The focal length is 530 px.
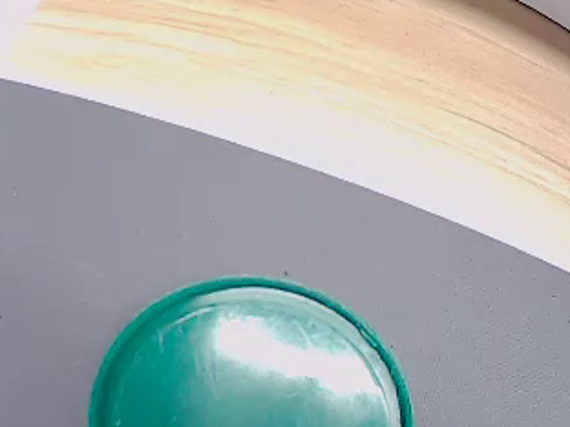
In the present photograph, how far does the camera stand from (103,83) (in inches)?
6.22

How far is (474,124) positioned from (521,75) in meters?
0.03

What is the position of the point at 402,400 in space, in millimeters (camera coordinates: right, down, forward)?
(30, 47, 119)

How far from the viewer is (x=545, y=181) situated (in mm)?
136

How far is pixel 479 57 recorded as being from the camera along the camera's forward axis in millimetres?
149

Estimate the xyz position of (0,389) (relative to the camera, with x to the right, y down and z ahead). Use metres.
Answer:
(-0.089, 0.056, 0.132)

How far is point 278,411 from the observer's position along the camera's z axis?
0.401 ft

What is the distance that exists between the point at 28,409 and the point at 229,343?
6.9cm

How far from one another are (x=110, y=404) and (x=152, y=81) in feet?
0.32

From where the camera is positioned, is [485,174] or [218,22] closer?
[485,174]

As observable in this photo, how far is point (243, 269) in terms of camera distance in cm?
13.7

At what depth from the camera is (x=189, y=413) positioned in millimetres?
124

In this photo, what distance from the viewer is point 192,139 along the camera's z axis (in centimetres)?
14.9

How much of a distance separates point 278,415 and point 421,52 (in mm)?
115

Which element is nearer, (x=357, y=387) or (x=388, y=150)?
(x=357, y=387)

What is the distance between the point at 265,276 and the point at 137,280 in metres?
0.04

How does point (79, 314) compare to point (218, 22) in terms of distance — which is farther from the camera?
point (218, 22)

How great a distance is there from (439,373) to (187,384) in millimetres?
66

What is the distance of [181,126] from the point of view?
0.15 metres

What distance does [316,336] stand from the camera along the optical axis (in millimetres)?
126

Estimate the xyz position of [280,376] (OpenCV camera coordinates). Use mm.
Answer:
(-1, 41, 125)
